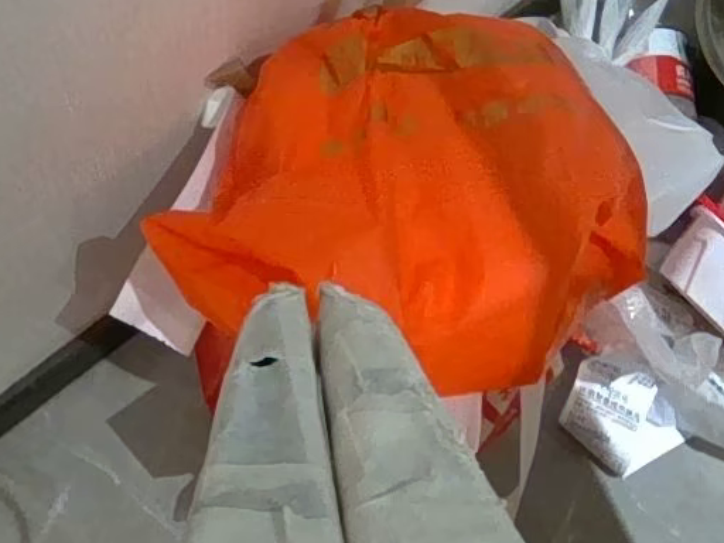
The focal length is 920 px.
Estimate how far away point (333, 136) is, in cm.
42.7
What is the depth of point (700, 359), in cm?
65.5
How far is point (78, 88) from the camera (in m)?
0.412
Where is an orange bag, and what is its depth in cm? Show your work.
Position in the image: (427, 183)
Edges: (262, 67), (552, 353)
Size in the image = sqrt((552 - 262)^2 + (353 - 67)^2) = 407 px
Actual size: about 19.5 cm
Distance from the camera = focal length * actual size / size in the image = 920 * 19.5 / 407 = 44.1 cm
